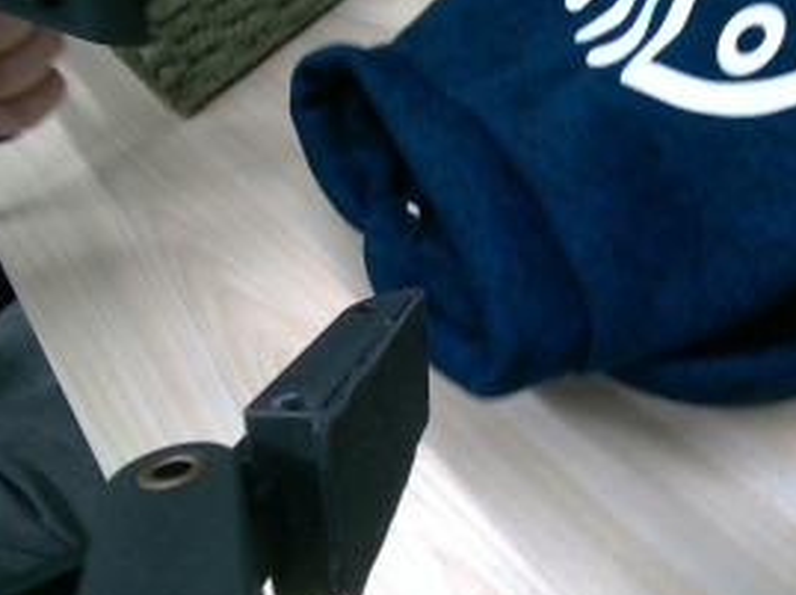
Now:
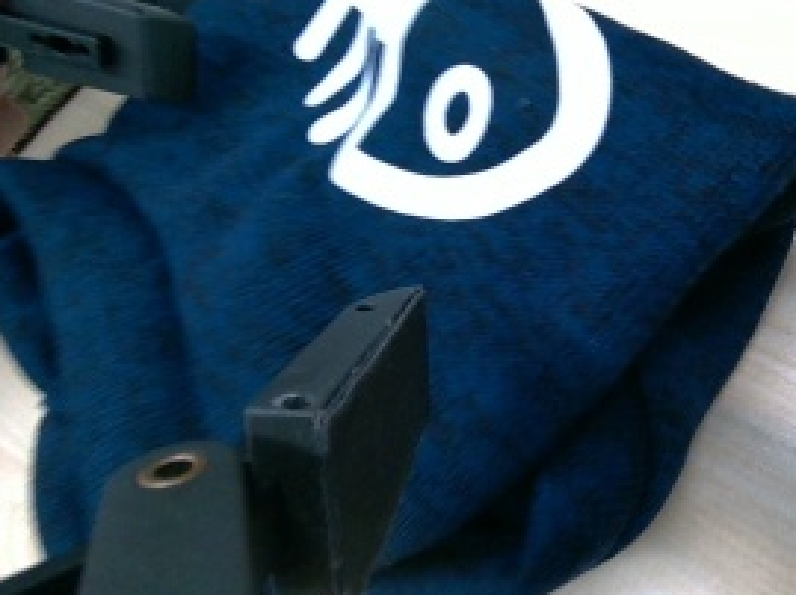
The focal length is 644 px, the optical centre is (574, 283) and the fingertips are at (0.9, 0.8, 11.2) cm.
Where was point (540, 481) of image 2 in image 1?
out of view
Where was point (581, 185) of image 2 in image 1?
out of view
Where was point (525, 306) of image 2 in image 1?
out of view
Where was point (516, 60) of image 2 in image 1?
out of view
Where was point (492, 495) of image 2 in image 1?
[778, 297]
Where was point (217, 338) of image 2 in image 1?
[566, 166]
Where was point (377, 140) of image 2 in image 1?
[671, 55]
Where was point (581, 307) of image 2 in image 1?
out of view
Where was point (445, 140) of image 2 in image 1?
[736, 58]
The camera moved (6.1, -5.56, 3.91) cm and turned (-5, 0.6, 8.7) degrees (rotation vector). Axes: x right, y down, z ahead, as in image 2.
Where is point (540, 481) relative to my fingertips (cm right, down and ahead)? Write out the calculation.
Same point in image 1: out of view, so can't triangulate
Estimated depth ≈ 11.5 cm
Right of the camera = (x − centre x) × depth ÷ focal length = (540 − 574) × 11.5 ÷ 644 = -0.6 cm
Down from the camera = (y − centre y) × depth ÷ focal length = (481 − 283) × 11.5 ÷ 644 = 3.5 cm
From the fingertips = (right, down, depth) − fingertips = (-0.6, 3.5, 11.5) − (0.9, 0.8, 11.2) = (-1.5, 2.7, 0.3) cm
Between the fingers? no
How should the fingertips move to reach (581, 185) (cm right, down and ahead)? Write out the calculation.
Same point in image 1: out of view, so can't triangulate
Estimated depth ≈ 11.7 cm
Right of the camera = (x − centre x) × depth ÷ focal length = (581 − 574) × 11.7 ÷ 644 = 0.1 cm
Down from the camera = (y − centre y) × depth ÷ focal length = (185 − 283) × 11.7 ÷ 644 = -1.8 cm
From the fingertips = (right, down, depth) − fingertips = (0.1, -1.8, 11.7) − (0.9, 0.8, 11.2) = (-0.8, -2.6, 0.5) cm
Between the fingers? no
